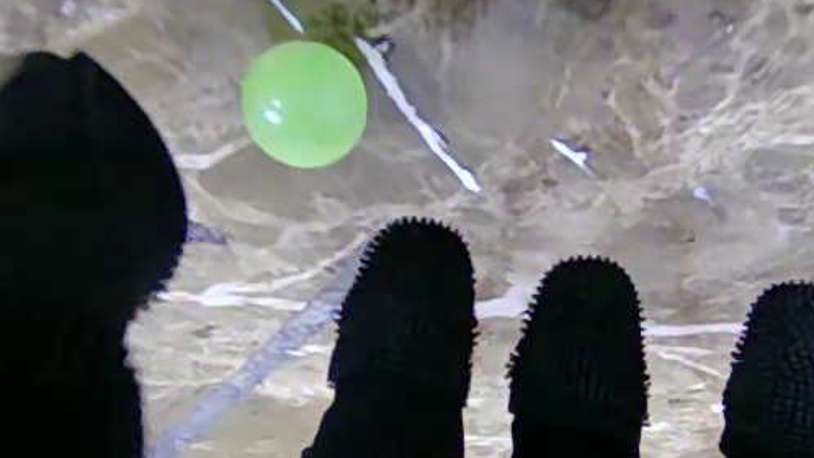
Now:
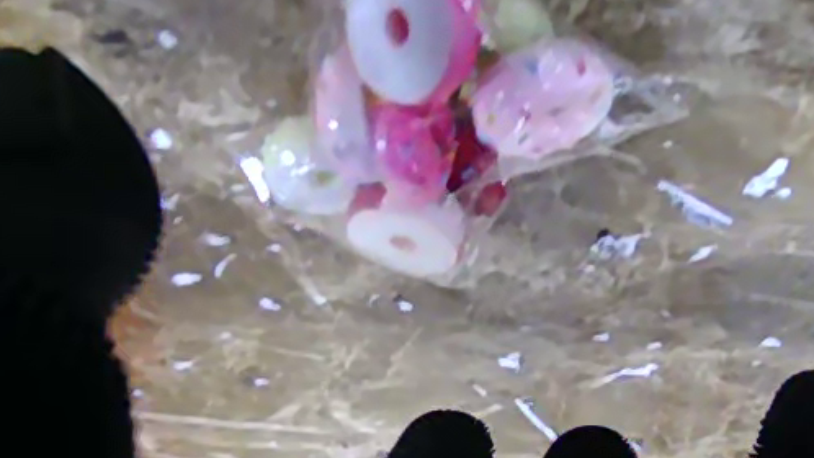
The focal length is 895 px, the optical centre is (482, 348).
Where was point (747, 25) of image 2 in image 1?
out of view
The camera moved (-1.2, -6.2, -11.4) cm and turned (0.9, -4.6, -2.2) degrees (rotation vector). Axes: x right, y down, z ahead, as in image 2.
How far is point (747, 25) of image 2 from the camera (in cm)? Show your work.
Same point in image 1: out of view, so can't triangulate
Depth ≈ 13.2 cm
